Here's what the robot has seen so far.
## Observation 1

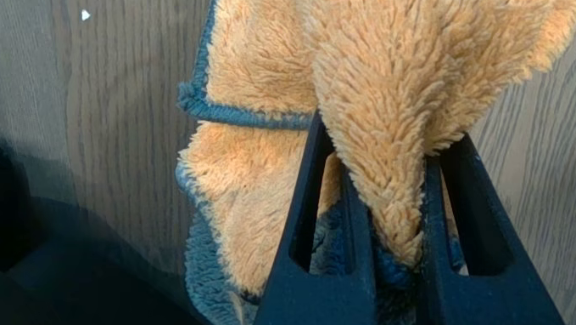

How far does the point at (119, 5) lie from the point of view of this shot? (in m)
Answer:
Roughly 0.435 metres.
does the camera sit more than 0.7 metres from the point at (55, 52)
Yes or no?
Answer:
no
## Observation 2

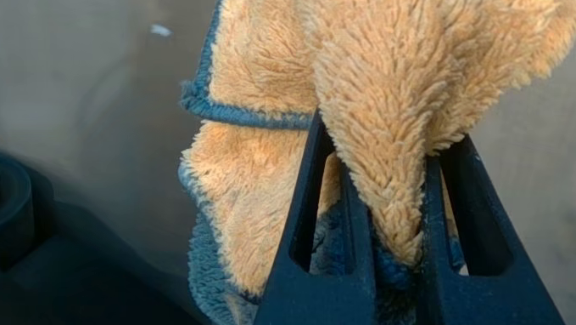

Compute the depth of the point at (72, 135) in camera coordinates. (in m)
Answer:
Roughly 0.509 metres from the viewpoint.
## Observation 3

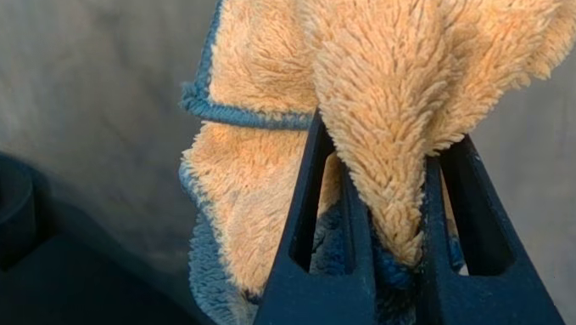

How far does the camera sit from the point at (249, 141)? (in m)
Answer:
0.136 metres or so.
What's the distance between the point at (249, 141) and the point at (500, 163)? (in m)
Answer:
roughly 0.358 metres
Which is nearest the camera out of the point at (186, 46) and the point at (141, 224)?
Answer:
The point at (186, 46) is nearer.
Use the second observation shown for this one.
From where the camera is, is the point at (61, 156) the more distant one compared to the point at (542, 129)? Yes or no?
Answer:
yes
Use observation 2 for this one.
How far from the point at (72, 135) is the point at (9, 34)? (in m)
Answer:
~0.099 metres
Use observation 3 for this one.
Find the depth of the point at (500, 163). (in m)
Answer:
Close to 0.442 metres.
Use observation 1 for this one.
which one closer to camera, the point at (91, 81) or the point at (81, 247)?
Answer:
The nearer one is the point at (91, 81).
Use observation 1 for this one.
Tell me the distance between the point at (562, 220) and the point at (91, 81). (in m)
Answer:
Roughly 0.423 metres in a straight line.
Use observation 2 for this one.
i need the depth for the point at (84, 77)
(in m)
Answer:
Estimated at 0.479 metres.
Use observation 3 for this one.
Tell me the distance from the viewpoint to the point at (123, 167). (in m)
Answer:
The point at (123, 167) sits about 0.518 metres away.
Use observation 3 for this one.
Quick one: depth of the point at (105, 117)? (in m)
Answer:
It's about 0.497 metres away.
